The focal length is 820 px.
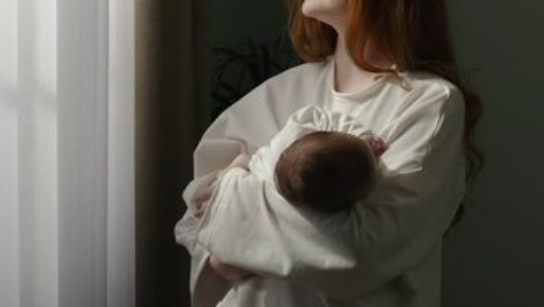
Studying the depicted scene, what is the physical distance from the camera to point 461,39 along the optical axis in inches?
101

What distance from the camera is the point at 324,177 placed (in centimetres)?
111

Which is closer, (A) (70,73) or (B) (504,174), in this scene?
(A) (70,73)

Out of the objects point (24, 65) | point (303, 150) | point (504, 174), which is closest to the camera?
point (303, 150)

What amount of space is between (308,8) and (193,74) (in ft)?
2.52

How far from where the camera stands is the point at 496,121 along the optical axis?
8.35 feet

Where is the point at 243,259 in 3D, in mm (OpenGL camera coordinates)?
(-42, -155, -1209)

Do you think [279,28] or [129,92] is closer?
[129,92]

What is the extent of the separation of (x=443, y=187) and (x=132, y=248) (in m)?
0.94

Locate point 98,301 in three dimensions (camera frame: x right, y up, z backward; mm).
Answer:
(-390, -335, -1838)

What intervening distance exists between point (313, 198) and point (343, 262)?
102 millimetres

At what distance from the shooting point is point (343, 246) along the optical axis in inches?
45.2

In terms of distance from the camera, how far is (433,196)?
1243 mm

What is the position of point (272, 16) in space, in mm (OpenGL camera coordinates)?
(3, 475, -2838)

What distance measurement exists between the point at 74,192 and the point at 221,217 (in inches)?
24.0

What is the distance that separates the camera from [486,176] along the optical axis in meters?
2.56

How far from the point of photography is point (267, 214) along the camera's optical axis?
1196 millimetres

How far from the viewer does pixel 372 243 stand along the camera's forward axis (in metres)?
1.16

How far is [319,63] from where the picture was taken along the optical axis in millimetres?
1505

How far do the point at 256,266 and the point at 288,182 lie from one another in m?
0.14

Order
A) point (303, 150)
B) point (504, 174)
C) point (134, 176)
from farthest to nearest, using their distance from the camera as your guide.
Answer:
1. point (504, 174)
2. point (134, 176)
3. point (303, 150)

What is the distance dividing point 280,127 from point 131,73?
665 mm
